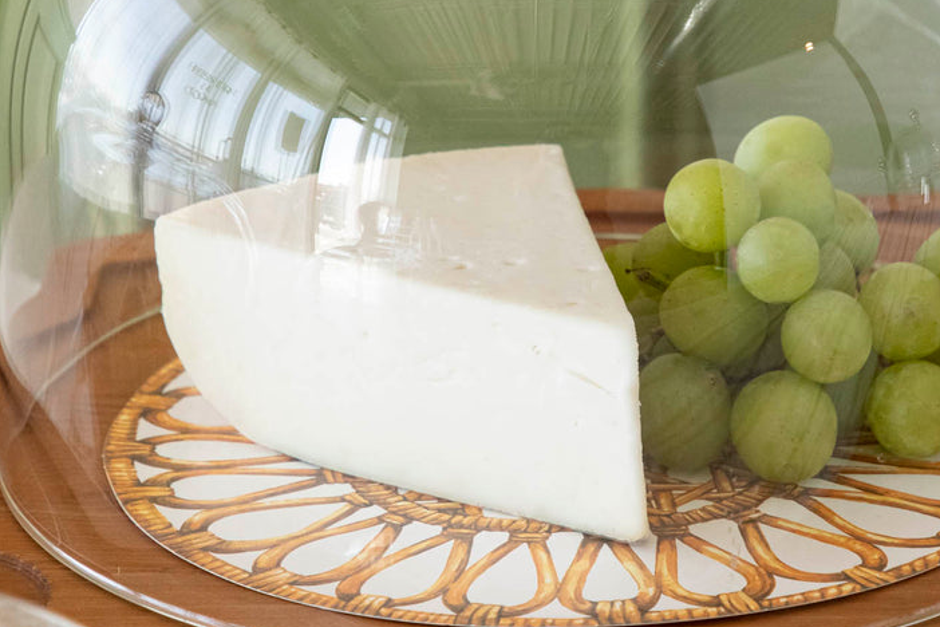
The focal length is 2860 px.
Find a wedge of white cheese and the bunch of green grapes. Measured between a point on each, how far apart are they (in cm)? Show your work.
Wedge of white cheese: pixel (425, 336), depth ≈ 60.9 cm
Bunch of green grapes: pixel (812, 319), depth ≈ 62.5 cm
Offset across the image ≈ 8.4 cm
Depth offset = 62.5 − 60.9 = 1.6 cm
Straight-line distance = √(offset across the image² + depth offset²) = √(8.4² + 1.6²) = 8.6 cm
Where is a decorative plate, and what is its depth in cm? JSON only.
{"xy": [546, 560], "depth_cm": 60.4}
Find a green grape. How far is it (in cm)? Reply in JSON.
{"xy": [784, 426], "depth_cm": 62.5}
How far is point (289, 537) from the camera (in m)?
0.616
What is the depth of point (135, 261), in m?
0.664
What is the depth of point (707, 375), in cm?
62.0
